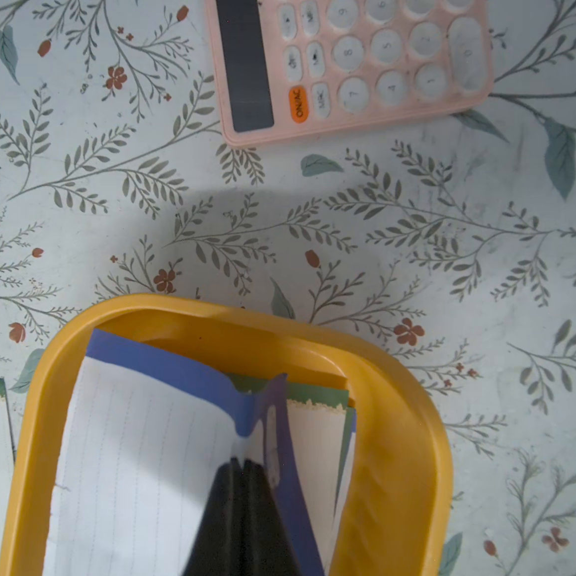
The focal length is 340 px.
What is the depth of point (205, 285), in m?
0.20
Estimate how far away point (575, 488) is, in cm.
18.1
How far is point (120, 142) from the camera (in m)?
0.20
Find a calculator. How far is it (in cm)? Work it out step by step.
Location: (320, 65)
Endpoints: (216, 74), (490, 40)
Size in the image = sqrt((490 - 216)^2 + (74 - 40)^2) = 276 px
Real size: about 14.2 cm
Distance = focal length * real size / size in the image = 340 * 14.2 / 276 = 17.5 cm
